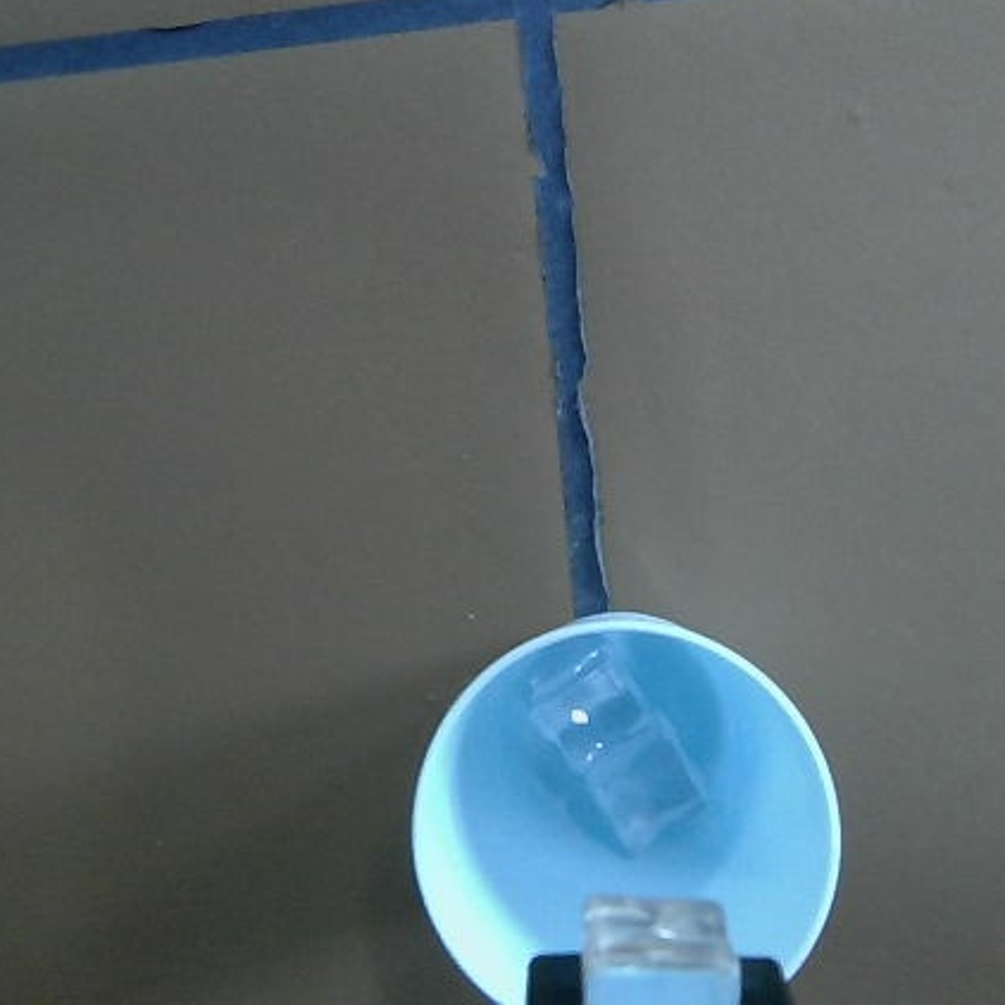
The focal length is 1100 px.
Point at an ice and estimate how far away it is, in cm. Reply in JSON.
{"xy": [629, 765], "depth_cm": 27.5}
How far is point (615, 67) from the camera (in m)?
0.285
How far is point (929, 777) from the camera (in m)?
0.277
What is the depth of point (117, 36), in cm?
29.2
